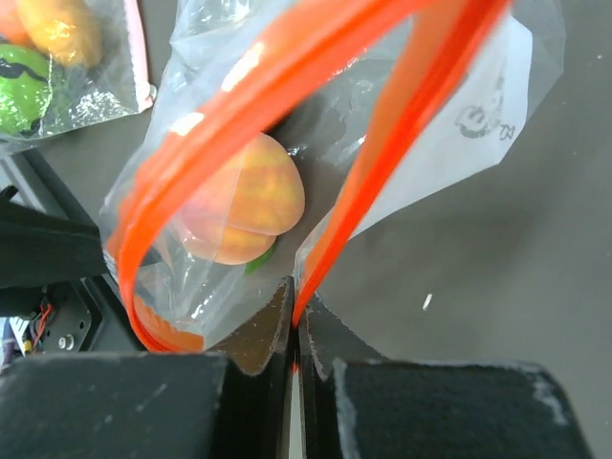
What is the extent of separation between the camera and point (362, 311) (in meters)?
0.190

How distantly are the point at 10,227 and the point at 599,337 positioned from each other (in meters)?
0.213

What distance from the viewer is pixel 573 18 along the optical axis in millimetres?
156

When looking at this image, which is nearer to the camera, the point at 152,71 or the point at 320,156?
the point at 320,156

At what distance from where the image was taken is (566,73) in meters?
0.155

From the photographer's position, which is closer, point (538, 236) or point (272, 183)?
point (538, 236)

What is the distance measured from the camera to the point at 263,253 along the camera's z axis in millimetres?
222

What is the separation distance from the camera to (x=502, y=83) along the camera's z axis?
16.4cm

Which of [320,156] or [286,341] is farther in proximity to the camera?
[320,156]

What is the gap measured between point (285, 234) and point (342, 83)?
0.306 feet

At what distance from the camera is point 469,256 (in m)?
0.167

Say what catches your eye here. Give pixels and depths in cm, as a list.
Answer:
- fake food (244,211): 17.9 cm

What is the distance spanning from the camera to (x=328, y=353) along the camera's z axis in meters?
0.076

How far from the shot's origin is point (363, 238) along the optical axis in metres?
0.195

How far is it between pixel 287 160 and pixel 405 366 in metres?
0.169

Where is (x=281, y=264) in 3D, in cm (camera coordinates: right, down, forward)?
(-1.4, 1.9, 22.1)

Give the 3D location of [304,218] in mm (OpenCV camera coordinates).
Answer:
(-1, -8, 216)

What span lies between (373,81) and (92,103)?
0.860 ft
